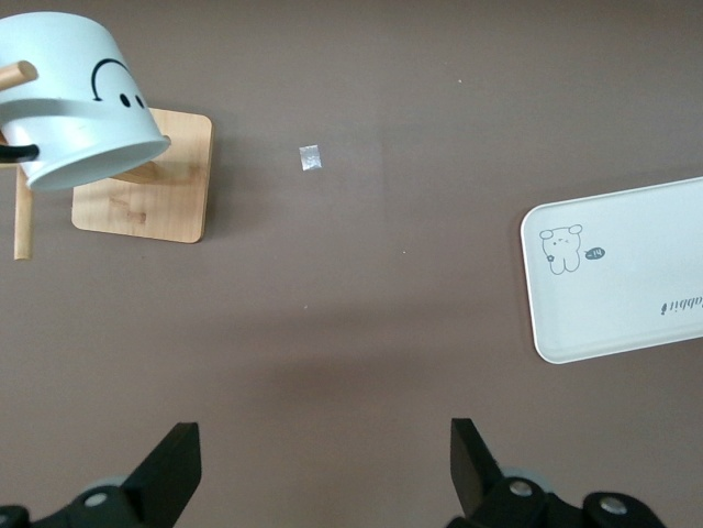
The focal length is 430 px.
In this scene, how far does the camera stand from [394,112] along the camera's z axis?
21.39 inches

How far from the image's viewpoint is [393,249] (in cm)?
56.1

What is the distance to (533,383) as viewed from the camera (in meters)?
0.589

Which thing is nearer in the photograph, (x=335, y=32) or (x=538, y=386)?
(x=335, y=32)

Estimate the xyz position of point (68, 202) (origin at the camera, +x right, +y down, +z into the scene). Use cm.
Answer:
(-36.1, -8.3, 53.3)

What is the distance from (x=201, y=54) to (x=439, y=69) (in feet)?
0.982

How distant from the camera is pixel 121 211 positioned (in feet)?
1.735

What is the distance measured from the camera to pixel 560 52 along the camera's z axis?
1.795 feet

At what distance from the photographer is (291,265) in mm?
555

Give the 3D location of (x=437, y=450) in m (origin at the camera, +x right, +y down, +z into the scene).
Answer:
(0.115, 0.253, 0.590)

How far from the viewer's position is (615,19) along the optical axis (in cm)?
54.6

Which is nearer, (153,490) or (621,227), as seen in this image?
(153,490)

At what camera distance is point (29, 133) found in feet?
0.811

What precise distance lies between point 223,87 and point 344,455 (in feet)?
1.670

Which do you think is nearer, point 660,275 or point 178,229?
point 178,229

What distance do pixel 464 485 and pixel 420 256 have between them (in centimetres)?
44.4

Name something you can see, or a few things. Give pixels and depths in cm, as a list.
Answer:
- tiny pale scrap (311, 160): 54.3 cm
- cup (76, 110): 25.0 cm

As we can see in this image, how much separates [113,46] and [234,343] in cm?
37.4
